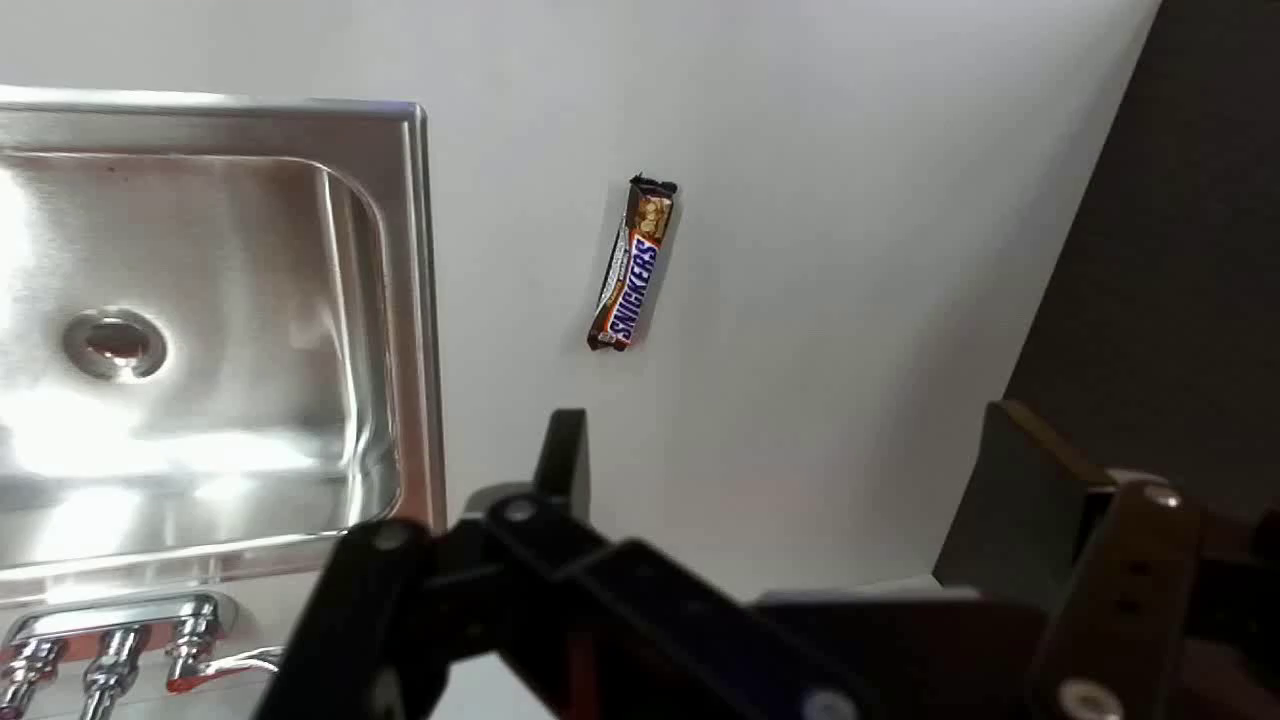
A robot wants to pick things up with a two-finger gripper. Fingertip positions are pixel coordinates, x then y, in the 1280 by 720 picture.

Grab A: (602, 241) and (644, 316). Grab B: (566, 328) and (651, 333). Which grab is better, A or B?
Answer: A

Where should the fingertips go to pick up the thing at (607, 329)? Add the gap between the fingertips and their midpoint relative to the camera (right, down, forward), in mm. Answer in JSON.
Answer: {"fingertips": [[599, 261], [655, 272]], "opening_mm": 42, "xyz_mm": [-12, -67, 514]}

